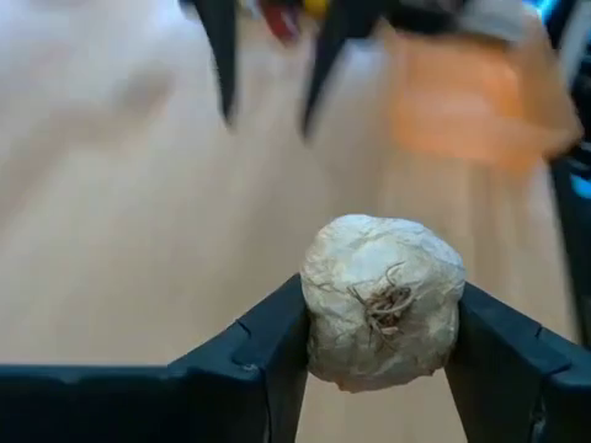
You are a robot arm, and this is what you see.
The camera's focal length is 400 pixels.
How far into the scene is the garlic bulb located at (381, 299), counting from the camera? 8.3cm
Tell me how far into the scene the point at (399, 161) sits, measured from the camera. 41.0cm
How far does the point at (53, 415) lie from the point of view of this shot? 3.9cm
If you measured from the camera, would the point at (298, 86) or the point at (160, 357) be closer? The point at (160, 357)
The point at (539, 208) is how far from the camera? 40.5cm
